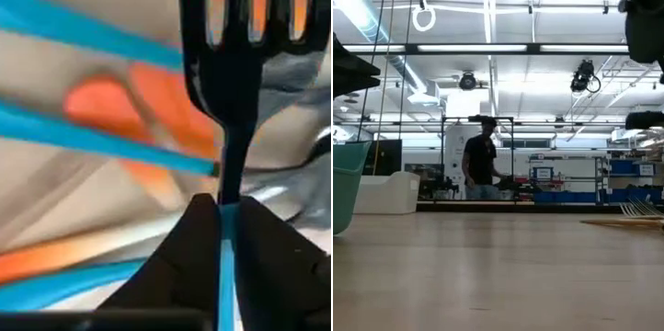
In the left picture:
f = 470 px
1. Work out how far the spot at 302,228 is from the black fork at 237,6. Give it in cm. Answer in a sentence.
My estimate is 9.8 centimeters.
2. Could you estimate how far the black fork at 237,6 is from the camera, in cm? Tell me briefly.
About 9.2 centimeters from the camera.
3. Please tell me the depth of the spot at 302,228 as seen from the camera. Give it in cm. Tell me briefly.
Roughly 16.6 centimeters.
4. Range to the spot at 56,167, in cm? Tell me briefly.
Roughly 14.9 centimeters from the viewpoint.
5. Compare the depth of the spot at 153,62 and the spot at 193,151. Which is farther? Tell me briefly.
The spot at 193,151.
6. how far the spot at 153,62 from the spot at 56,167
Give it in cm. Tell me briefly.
Just about 4.8 centimeters.
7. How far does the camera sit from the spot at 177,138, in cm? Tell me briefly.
Roughly 14.4 centimeters from the viewpoint.
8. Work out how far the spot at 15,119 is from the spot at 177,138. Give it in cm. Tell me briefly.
approx 4.8 centimeters
